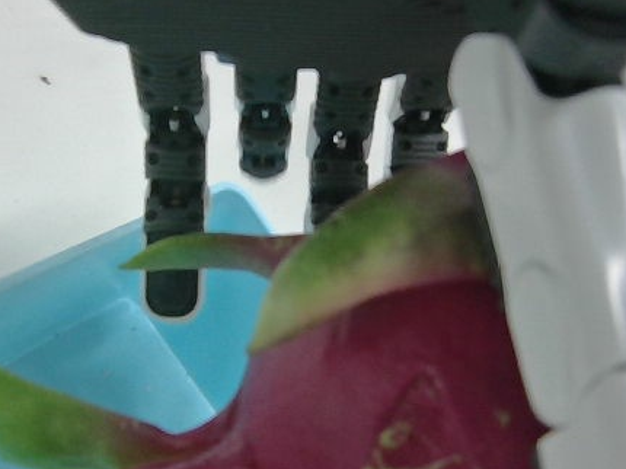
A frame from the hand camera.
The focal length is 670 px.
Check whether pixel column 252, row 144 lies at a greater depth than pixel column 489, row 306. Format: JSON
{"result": true}
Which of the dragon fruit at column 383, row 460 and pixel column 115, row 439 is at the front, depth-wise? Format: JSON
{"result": "dragon fruit at column 383, row 460"}
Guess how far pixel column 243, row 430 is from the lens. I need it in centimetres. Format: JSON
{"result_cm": 10.2}
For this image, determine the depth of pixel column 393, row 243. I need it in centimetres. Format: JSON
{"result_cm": 9.6}
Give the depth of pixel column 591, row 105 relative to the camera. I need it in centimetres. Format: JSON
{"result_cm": 7.4}
